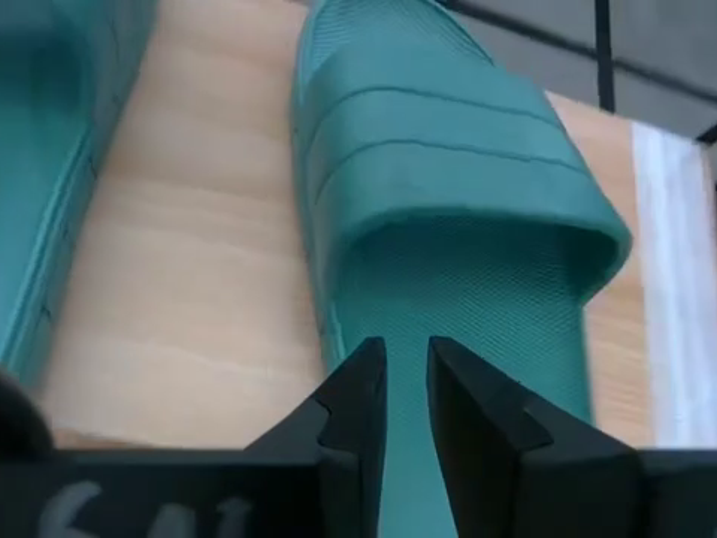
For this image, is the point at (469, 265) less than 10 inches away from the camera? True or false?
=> true
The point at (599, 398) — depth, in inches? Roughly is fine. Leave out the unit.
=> 8
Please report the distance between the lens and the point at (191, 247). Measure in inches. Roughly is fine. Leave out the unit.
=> 7
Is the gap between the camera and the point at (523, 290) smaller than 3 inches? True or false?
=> false
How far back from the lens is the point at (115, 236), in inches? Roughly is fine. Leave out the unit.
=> 7
